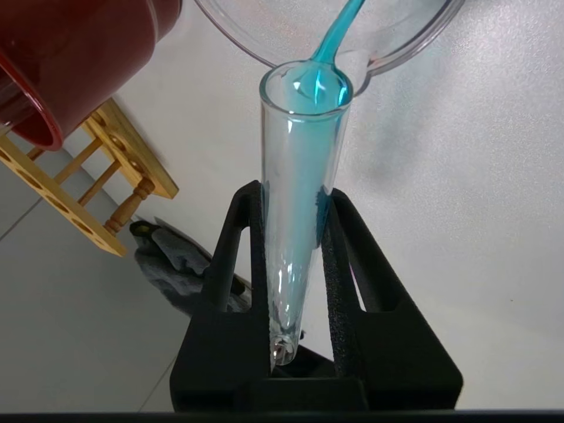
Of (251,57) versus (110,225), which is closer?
(251,57)

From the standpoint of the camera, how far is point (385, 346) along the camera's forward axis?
7.4 centimetres

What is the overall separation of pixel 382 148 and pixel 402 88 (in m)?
0.038

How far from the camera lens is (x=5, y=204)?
0.446 m

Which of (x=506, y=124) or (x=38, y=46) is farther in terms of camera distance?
(x=506, y=124)

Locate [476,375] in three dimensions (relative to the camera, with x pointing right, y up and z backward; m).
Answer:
(0.177, -0.149, -0.354)

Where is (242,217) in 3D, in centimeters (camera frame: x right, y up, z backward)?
(-1.3, -0.2, -12.1)

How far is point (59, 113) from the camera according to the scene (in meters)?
0.137

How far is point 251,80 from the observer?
200 millimetres

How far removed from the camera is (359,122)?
0.184 metres

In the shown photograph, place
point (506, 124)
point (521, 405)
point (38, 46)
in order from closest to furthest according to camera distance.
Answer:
point (38, 46) < point (506, 124) < point (521, 405)

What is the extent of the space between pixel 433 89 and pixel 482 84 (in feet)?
0.056

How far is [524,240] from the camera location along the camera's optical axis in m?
0.190

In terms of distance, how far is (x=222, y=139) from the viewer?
261mm

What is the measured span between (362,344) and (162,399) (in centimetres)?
83.0

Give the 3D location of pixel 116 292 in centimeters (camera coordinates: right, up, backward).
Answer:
(-27.6, -13.6, -61.6)

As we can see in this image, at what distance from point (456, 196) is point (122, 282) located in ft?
1.873

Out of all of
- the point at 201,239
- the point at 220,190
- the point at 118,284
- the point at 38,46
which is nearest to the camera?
the point at 38,46

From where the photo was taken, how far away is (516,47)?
0.409 ft

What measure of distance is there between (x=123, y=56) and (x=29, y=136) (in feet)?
0.201

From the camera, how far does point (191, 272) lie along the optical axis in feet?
1.686

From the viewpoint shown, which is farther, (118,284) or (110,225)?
(118,284)

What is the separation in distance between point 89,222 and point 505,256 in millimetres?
294
